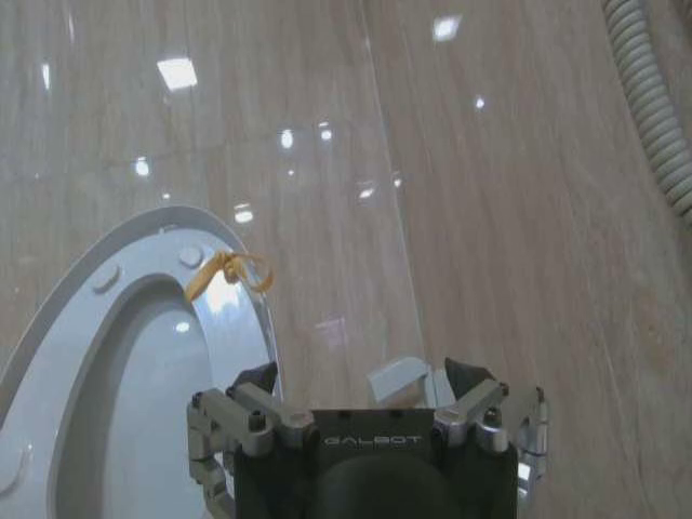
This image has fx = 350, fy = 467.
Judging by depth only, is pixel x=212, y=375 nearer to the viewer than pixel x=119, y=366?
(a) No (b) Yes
(b)

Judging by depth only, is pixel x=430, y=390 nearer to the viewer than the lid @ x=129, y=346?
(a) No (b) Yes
(a)

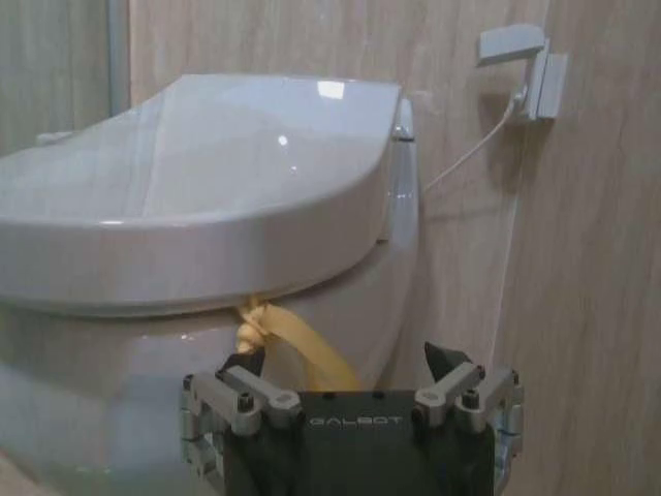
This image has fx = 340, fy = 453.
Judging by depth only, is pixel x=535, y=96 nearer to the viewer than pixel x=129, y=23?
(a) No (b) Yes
(b)

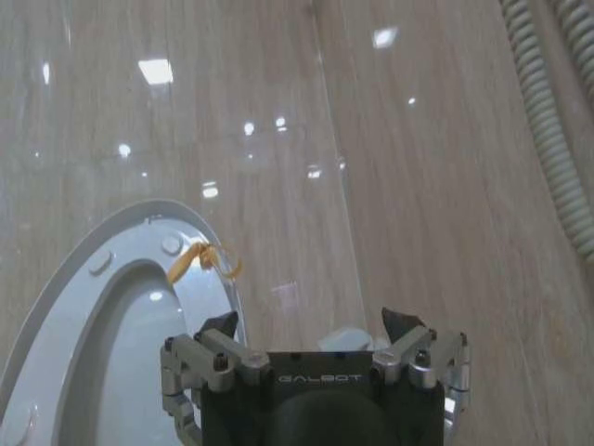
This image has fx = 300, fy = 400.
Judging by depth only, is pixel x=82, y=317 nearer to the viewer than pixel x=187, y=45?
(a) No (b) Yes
(b)

